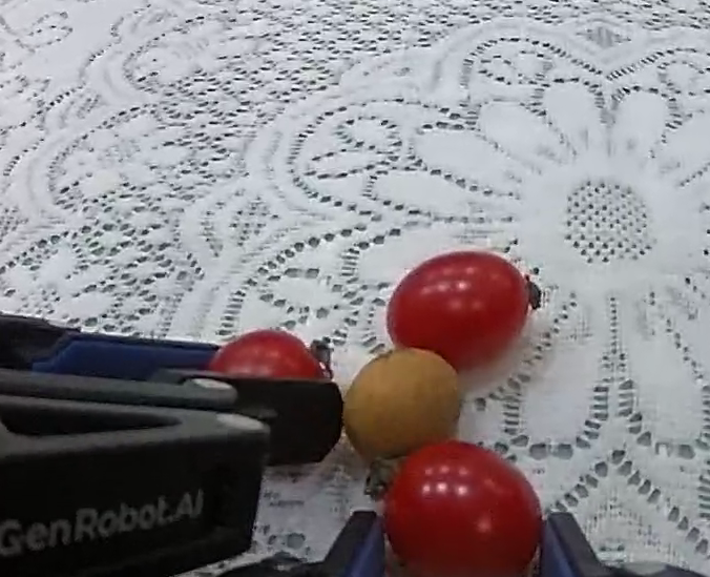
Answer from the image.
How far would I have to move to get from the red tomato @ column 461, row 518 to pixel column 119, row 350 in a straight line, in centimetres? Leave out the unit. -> 8.3
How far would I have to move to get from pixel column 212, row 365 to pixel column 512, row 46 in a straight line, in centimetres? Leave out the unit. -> 19.0
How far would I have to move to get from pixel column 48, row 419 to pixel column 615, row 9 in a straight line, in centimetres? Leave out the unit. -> 30.0
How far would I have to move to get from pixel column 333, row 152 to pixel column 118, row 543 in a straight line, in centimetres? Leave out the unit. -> 19.6
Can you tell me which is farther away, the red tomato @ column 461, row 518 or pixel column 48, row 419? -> red tomato @ column 461, row 518
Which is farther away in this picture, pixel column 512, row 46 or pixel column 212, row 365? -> pixel column 512, row 46
